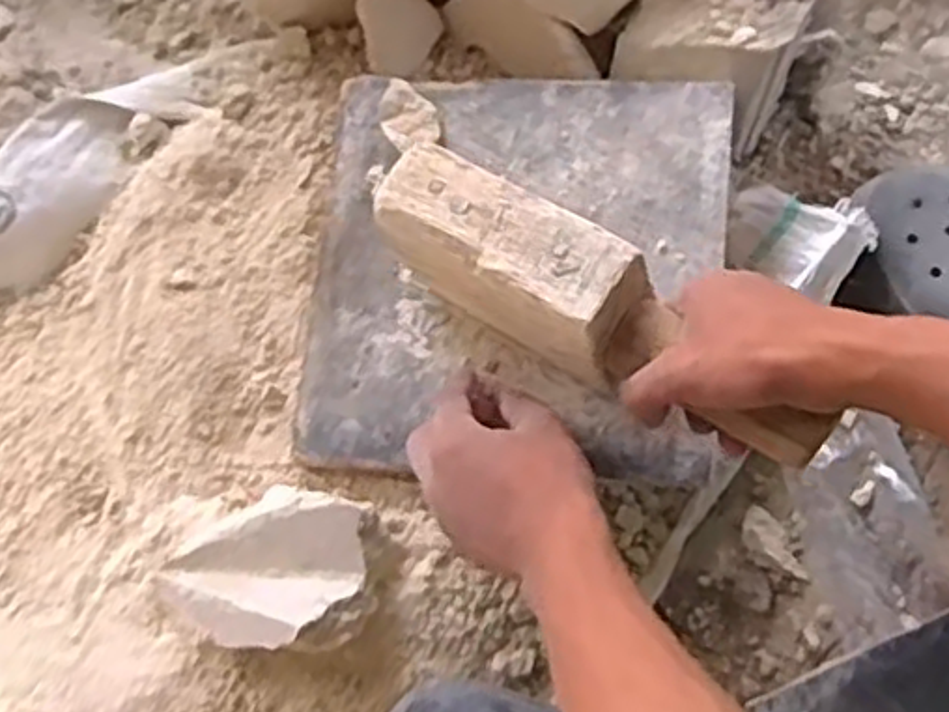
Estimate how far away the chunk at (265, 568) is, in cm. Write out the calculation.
Opposite edges: (154, 575), (367, 575)
Physical size ≈ 11.5 cm
Size in pixels = 367 - 154 = 213 px
Focal length ≈ 1110 px
Depth = focal length × physical size / size in pixels = 1110 × 11.5 / 213 = 59.9 cm
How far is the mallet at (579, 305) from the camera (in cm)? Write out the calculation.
Opposite edges: (381, 181), (823, 441)
Physical size ≈ 25.4 cm
Size in pixels = √((823 - 381)² + (441 - 181)²) = 513 px
Depth = focal length × physical size / size in pixels = 1110 × 25.4 / 513 = 55.0 cm
